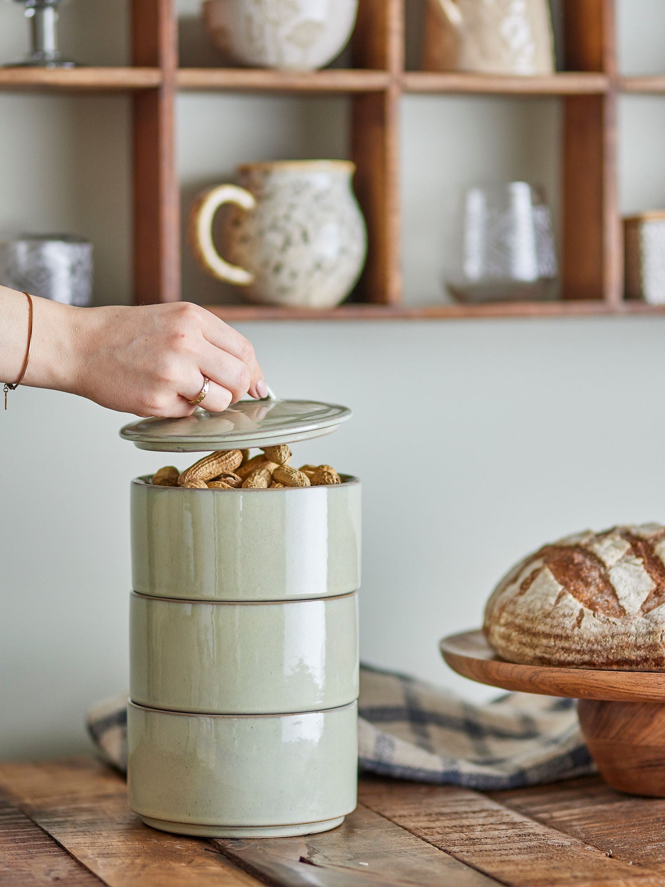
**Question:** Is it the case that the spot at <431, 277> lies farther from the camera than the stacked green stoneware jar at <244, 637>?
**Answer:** yes

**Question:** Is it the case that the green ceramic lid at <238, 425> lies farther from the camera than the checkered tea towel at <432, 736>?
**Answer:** no

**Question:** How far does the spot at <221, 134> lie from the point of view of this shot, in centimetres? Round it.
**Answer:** Its depth is about 122 cm.

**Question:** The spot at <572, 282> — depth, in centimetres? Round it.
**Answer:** Looks like 127 cm.

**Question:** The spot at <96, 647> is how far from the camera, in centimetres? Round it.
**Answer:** Around 123 cm.

